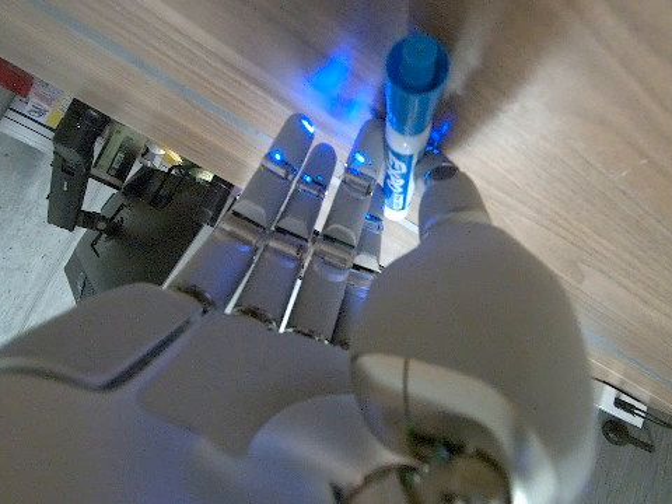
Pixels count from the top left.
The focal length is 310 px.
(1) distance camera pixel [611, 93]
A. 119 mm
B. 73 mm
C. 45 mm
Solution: B
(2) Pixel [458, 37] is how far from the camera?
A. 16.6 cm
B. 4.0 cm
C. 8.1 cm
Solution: C
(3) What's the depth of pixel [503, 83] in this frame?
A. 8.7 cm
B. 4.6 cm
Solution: A
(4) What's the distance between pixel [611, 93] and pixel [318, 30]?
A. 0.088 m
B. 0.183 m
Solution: A
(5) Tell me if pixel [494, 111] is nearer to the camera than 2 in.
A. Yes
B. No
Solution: B
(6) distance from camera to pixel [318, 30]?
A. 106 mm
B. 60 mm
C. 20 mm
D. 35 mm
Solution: A
